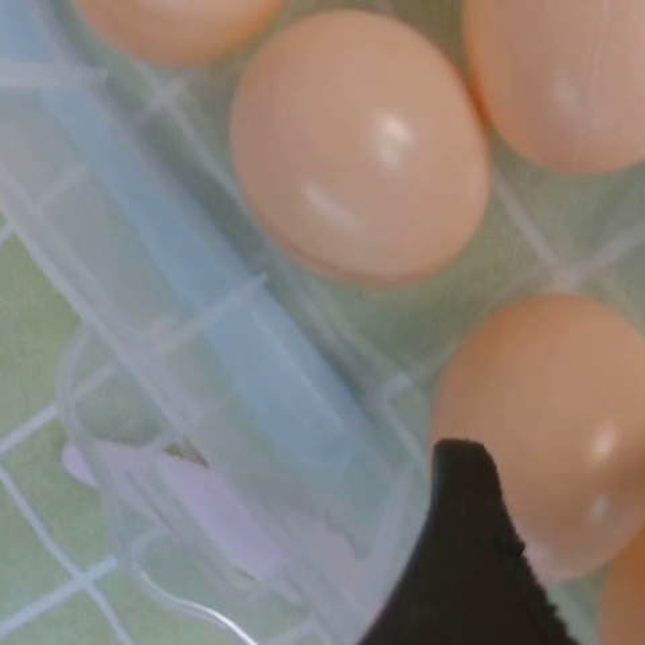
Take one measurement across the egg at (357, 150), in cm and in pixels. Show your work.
Real size ≈ 3.9 cm
Edge pixels: (247, 198), (471, 101)
Size in pixels = √((471 − 247)² + (198 − 101)²) = 244 px
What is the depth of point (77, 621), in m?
0.202
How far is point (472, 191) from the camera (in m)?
0.129
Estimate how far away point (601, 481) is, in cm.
13.3
